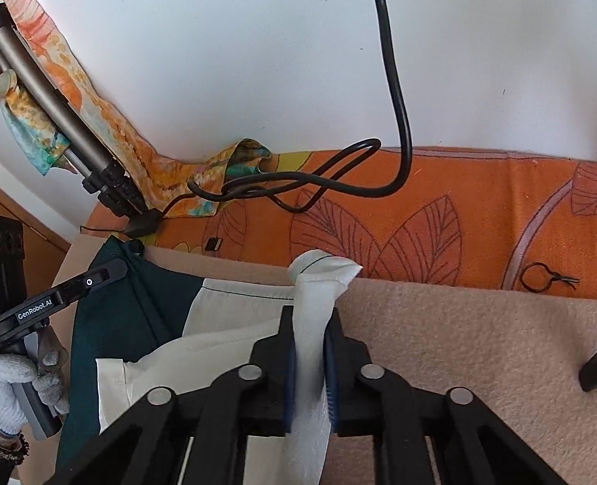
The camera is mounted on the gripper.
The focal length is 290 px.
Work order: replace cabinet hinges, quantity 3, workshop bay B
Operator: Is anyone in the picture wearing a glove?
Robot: Yes, on the left.
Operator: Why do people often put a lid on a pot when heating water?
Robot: A lid keeps heat and steam in, so the water boils sooner.
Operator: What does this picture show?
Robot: It shows a black gripper holding up a fold of white cloth above a tan surface, with patterned orange fabric behind it.
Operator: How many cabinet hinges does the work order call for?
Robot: 3 hinges
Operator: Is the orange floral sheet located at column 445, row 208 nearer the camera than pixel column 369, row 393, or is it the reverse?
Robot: pixel column 369, row 393
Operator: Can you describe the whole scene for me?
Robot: A black two-jawed gripper pinches a piece of white cloth that lies with some dark green cloth on a tan, fuzzy-looking surface. Behind it are orange fabric with a leaf pattern, a looping black cable and a plain pale wall. On the left, a gloved hand is beside another black gripper device, near a metal pole draped with colourful patterned fabric.
